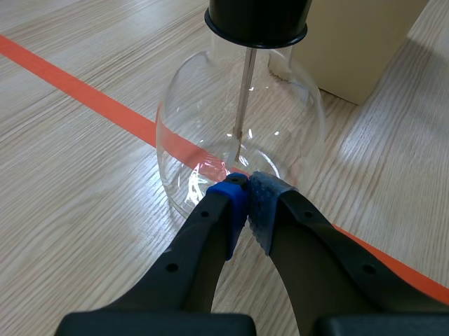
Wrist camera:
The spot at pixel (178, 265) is 99 mm above the tabletop.
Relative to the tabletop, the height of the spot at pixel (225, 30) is 117 mm.
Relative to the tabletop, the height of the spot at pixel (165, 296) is 104 mm.
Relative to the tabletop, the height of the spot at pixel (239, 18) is 123 mm.
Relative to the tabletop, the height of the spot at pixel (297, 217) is 90 mm.
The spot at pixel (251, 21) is 123 mm above the tabletop.
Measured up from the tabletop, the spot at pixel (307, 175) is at 0 mm.
